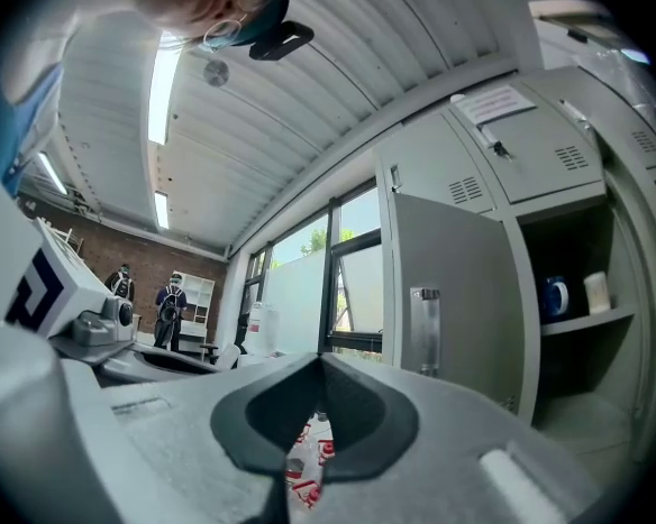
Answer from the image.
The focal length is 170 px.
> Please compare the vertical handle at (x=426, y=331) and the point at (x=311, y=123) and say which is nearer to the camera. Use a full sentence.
Between the vertical handle at (x=426, y=331) and the point at (x=311, y=123), the one closer to the camera is the vertical handle at (x=426, y=331).
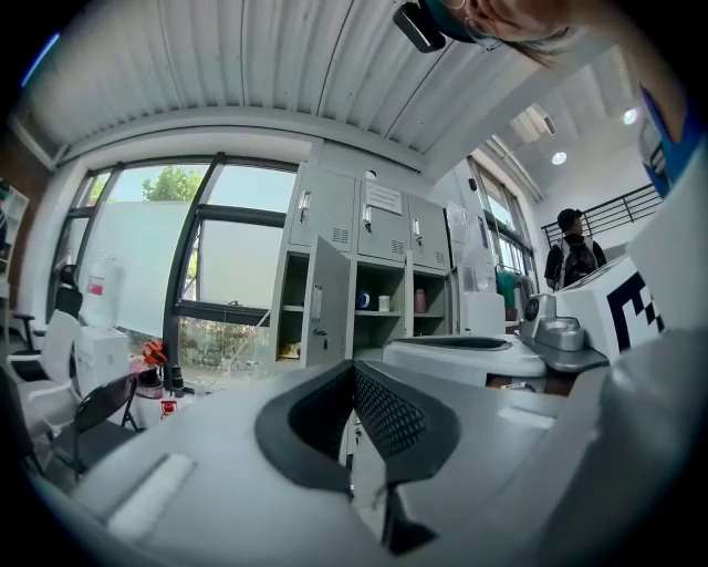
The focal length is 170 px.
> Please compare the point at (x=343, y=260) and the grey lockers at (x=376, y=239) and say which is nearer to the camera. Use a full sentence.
Between the point at (x=343, y=260) and the grey lockers at (x=376, y=239), the one closer to the camera is the point at (x=343, y=260).
